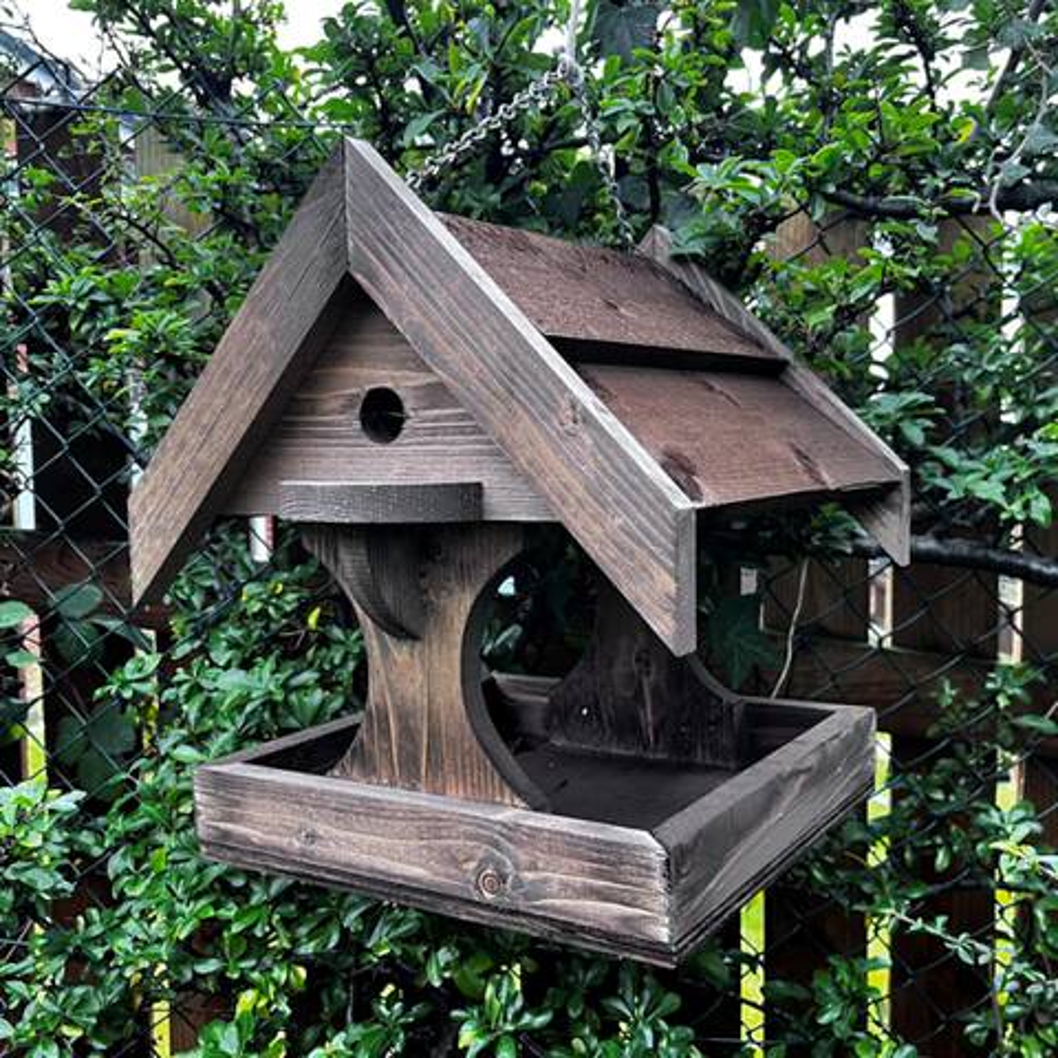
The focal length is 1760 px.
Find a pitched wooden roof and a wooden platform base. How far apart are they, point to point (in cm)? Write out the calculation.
Pitched wooden roof: pixel (514, 386), depth: about 115.0 cm
Wooden platform base: pixel (567, 854), depth: about 117.5 cm
Difference across the image: about 31.2 cm
Depth difference = 117.5 - 115.0 = 2.5 cm
Distance = sqrt(difference across the image^2 + depth difference^2) = sqrt(31.2^2 + 2.5^2) = 31.3 cm
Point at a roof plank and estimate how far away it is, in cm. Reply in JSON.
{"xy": [523, 397], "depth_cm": 114.6}
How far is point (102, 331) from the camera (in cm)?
174.8
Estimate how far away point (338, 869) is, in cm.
128.7
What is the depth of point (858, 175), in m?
1.65
